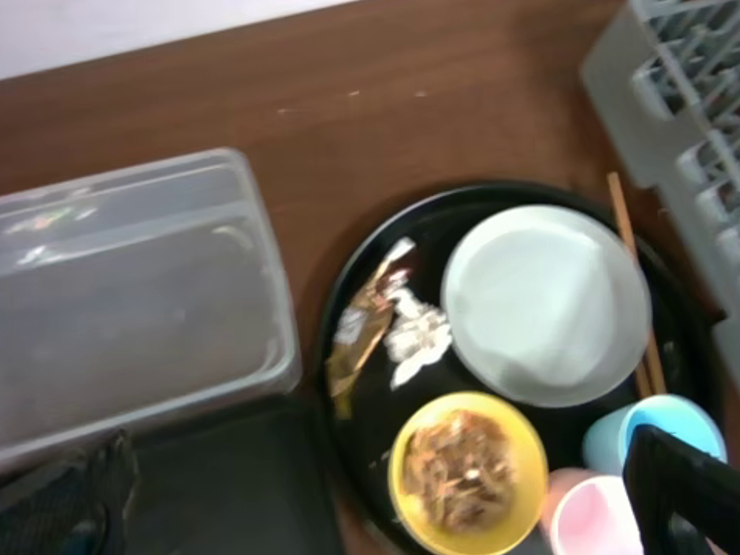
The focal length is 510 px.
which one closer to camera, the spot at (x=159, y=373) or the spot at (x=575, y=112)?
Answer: The spot at (x=159, y=373).
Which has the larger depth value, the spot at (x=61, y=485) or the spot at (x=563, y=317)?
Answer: The spot at (x=563, y=317).
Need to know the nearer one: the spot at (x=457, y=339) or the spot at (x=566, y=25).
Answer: The spot at (x=457, y=339).
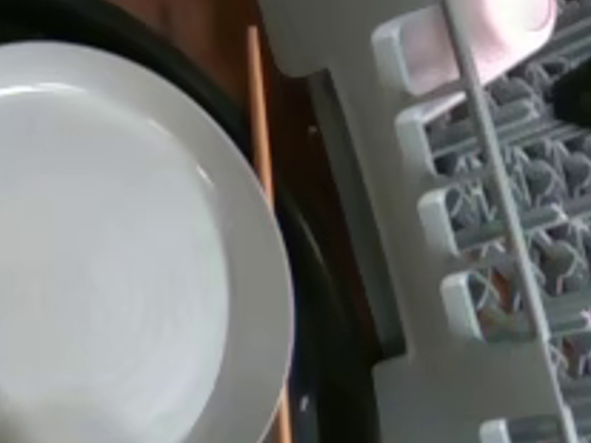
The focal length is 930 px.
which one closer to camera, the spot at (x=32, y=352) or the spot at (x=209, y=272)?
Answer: The spot at (x=32, y=352).
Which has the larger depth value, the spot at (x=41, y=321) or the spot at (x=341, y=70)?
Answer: The spot at (x=341, y=70).
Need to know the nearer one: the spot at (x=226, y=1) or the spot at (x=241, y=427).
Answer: The spot at (x=241, y=427).
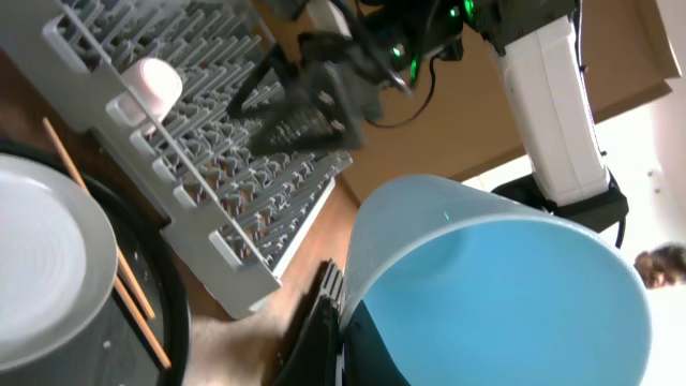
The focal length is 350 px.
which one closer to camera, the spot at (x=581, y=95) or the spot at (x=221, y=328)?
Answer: The spot at (x=581, y=95).
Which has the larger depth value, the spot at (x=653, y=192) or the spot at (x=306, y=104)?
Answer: The spot at (x=653, y=192).
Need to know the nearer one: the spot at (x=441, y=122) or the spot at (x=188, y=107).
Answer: The spot at (x=188, y=107).
